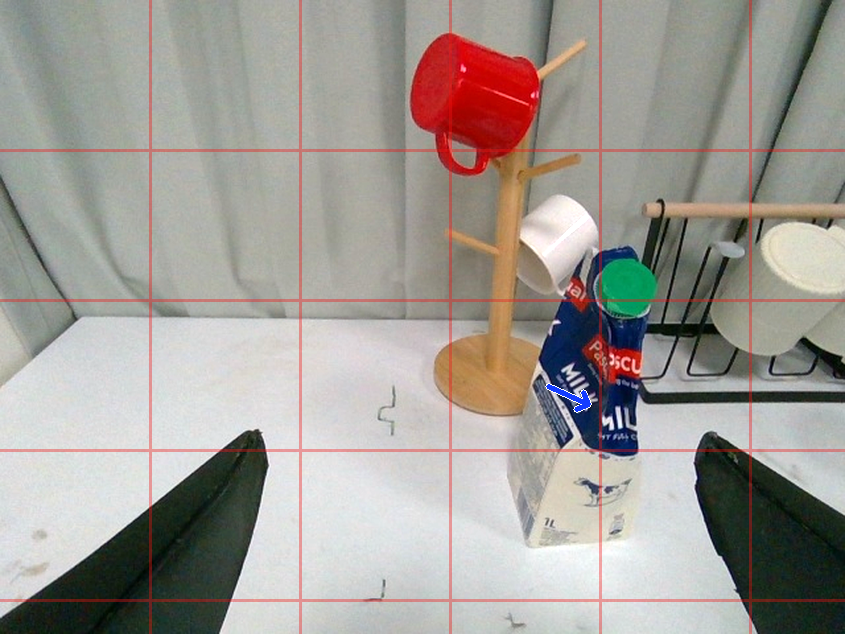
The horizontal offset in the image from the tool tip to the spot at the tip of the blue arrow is 9.3 cm right.
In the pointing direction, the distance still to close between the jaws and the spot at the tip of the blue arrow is 17.7 cm.
